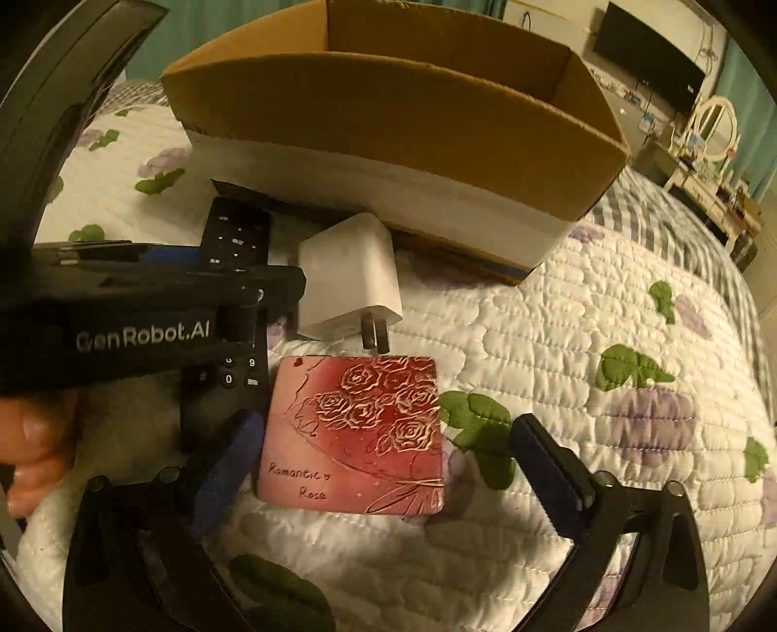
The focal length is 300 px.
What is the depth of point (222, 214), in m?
0.143
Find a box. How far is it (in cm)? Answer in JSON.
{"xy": [398, 131], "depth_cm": 8.9}
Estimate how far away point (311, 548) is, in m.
0.087
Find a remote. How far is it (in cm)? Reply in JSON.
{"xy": [233, 234], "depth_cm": 14.2}
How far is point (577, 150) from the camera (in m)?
0.070
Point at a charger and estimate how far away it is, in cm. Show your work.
Position in the image: (347, 277)
Opposite edges: (306, 282), (398, 283)
Apparent size = √((398 − 306)² + (283 − 282)²) = 92 px
True size ≈ 4.0 cm
Distance from the camera = focal length × true size / apparent size = 300 × 4.0 / 92 = 13.0 cm
